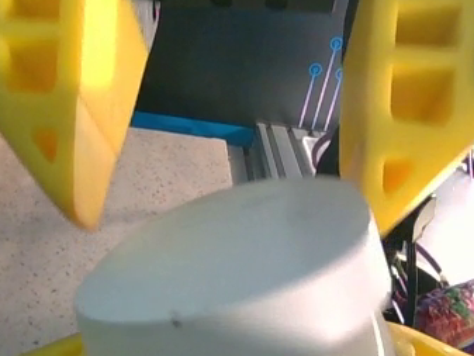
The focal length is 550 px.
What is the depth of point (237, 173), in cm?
65.2
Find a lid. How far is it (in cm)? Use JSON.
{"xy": [237, 287], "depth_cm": 5.5}
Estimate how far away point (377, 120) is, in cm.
9.2
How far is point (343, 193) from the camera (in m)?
0.08
